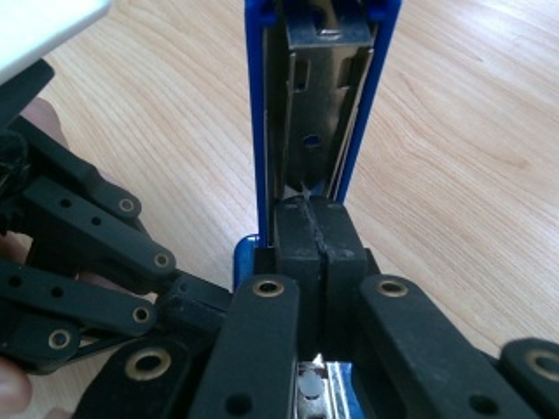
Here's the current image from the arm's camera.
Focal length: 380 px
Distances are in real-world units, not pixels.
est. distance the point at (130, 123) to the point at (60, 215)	5.2 inches
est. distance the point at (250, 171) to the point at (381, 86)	4.3 inches
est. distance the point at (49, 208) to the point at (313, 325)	3.3 inches
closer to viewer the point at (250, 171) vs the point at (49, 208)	the point at (49, 208)
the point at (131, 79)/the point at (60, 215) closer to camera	the point at (60, 215)
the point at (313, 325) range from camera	3.2 inches
